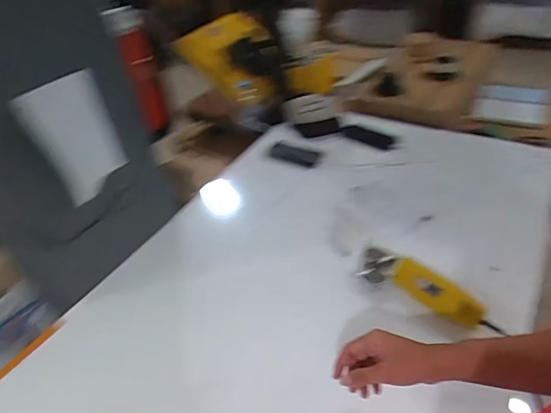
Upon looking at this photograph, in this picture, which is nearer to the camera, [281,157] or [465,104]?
[281,157]

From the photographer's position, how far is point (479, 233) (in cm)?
92.2

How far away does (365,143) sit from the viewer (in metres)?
1.164

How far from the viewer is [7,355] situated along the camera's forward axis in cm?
138.3

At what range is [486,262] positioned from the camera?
0.936 m

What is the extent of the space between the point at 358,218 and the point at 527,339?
18.95 inches

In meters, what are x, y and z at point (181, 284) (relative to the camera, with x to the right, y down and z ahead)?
(-0.206, 0.170, 0.894)

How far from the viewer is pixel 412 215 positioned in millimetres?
914

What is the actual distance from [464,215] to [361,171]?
0.280 meters

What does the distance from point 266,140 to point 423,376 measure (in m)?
0.825

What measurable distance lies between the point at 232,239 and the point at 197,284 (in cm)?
13.0

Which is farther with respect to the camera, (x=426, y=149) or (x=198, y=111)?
(x=198, y=111)

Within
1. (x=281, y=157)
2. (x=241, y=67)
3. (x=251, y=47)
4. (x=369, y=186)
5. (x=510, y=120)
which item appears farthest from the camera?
(x=241, y=67)

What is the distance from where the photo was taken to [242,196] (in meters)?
1.039

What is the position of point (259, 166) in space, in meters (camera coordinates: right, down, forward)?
(-0.044, -0.110, 1.129)

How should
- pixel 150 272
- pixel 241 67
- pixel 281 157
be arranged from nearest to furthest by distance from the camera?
1. pixel 150 272
2. pixel 281 157
3. pixel 241 67

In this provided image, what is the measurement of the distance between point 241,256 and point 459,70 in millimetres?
967

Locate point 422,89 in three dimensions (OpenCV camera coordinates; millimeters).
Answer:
(464, -371, 1276)

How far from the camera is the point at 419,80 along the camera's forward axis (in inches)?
51.78

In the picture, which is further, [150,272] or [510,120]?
[510,120]

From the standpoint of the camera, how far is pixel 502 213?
91.3 cm

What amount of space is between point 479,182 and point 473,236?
126mm

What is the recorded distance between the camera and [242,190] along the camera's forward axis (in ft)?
3.451
